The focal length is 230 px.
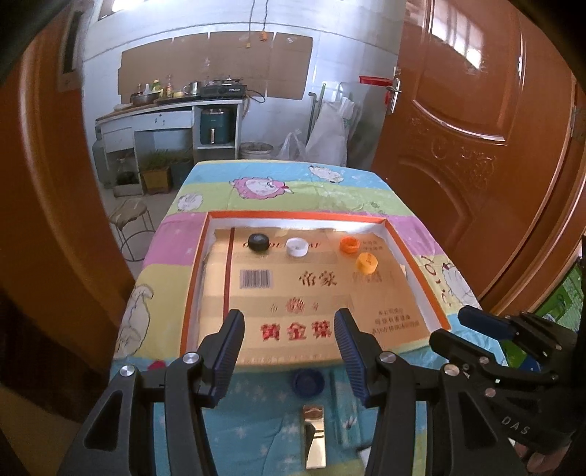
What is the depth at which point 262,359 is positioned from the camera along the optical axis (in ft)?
0.673

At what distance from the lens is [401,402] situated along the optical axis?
0.052 meters

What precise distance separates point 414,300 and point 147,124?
5.968 ft

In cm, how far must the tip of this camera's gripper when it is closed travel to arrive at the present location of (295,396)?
11.0

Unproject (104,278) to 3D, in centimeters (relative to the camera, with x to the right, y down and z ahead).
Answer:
(-19.9, 2.4, 17.8)

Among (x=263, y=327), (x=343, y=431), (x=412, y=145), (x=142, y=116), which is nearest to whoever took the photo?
(x=343, y=431)

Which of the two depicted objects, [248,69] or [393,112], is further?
[248,69]

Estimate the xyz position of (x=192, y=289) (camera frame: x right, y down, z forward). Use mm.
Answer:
(-106, 36, 227)

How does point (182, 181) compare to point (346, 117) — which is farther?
point (182, 181)

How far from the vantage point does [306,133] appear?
6.067 ft

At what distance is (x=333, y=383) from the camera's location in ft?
0.616

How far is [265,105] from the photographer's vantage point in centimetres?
163.7

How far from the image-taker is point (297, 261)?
0.302 metres

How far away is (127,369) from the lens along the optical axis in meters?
0.062

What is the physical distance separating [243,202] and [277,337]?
273mm

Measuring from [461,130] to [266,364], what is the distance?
32.38 inches

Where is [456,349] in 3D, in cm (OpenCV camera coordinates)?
(11.0, 6.2, 11.0)

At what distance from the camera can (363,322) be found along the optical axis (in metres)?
0.248

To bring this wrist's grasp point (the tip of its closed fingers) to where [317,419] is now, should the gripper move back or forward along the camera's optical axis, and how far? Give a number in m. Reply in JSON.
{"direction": "forward", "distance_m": 0.024}

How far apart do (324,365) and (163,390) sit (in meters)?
0.169

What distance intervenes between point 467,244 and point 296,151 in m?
1.042

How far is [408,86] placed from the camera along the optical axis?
2.176ft

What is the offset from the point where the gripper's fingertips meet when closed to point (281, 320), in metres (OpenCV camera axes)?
(-0.010, 0.036, 0.108)

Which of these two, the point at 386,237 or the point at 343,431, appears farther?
the point at 386,237

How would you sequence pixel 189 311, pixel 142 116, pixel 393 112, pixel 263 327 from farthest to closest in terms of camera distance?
pixel 142 116 > pixel 393 112 > pixel 263 327 > pixel 189 311

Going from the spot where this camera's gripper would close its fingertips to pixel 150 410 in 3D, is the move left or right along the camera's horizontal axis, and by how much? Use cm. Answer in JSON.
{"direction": "left", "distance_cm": 5.4}

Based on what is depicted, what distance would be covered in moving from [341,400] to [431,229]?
743 mm
